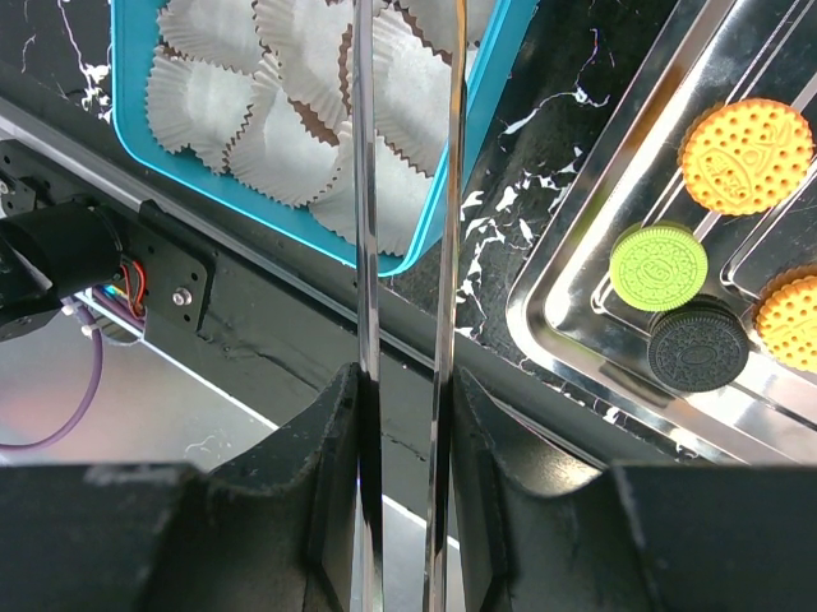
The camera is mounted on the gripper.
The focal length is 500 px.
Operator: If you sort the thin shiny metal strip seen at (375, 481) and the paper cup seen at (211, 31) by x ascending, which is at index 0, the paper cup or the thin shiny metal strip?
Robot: the paper cup
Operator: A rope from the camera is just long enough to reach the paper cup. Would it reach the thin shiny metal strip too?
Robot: yes
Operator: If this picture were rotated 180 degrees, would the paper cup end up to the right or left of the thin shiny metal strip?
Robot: right
